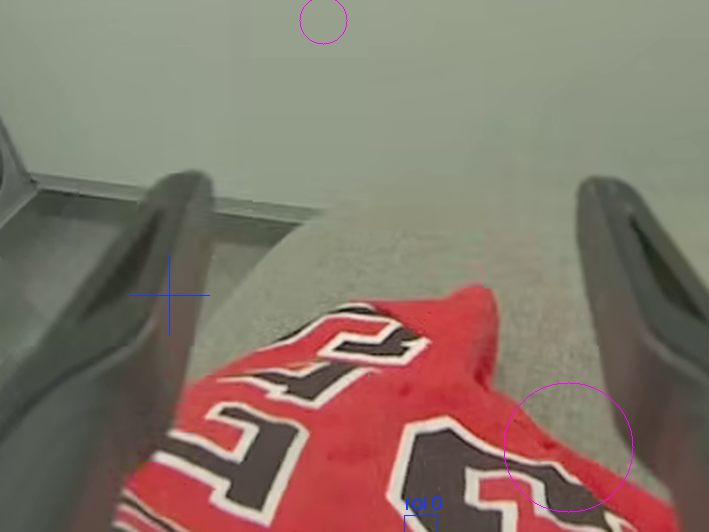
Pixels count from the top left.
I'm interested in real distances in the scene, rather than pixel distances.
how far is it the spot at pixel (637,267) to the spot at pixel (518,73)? 548 millimetres
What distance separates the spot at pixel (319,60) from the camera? 667 millimetres
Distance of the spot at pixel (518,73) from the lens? 613 millimetres
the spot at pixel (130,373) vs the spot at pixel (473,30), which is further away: The spot at pixel (473,30)
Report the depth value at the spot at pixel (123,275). 91 millimetres
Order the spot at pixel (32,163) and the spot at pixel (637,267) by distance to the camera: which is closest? The spot at pixel (637,267)
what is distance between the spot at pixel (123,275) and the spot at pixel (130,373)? 13 millimetres
